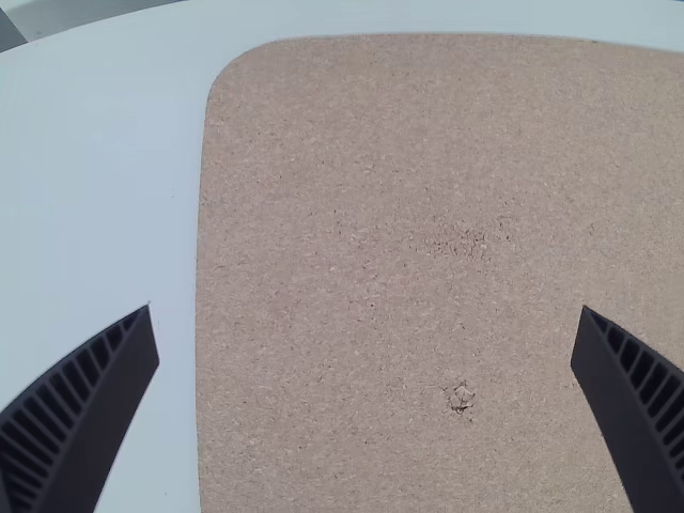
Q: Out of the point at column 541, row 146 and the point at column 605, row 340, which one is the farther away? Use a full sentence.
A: Between the point at column 605, row 340 and the point at column 541, row 146, the one that lies farther from the camera is the point at column 541, row 146.
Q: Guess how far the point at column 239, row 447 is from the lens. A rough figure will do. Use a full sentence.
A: The range from the camera to the point at column 239, row 447 is 10 inches.
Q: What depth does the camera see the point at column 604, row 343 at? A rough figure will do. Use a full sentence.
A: The point at column 604, row 343 has a depth from the camera of 5 inches.
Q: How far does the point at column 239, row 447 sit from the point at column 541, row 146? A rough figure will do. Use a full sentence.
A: Going straight from the point at column 541, row 146 to the point at column 239, row 447 covers 8 inches.
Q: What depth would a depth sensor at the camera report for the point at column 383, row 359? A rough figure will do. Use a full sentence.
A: From the lens, the point at column 383, row 359 is about 10 inches away.
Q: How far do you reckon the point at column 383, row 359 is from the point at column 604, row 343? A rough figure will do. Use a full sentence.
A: The 3D distance between the point at column 383, row 359 and the point at column 604, row 343 comes to 6 inches.
